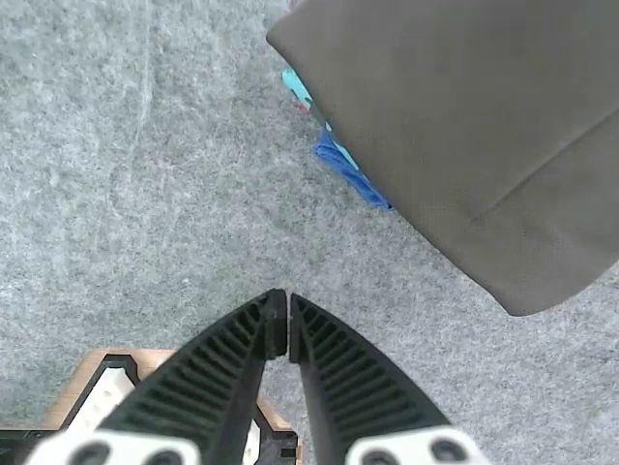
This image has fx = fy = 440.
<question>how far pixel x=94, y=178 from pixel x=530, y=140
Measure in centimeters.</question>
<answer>19.9</answer>
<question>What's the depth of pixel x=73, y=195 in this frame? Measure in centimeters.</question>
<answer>22.3</answer>
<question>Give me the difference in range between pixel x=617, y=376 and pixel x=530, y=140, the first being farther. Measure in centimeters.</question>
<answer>11.5</answer>
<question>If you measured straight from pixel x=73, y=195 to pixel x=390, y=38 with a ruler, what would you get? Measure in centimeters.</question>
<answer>16.9</answer>
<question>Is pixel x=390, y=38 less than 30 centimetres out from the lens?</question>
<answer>yep</answer>
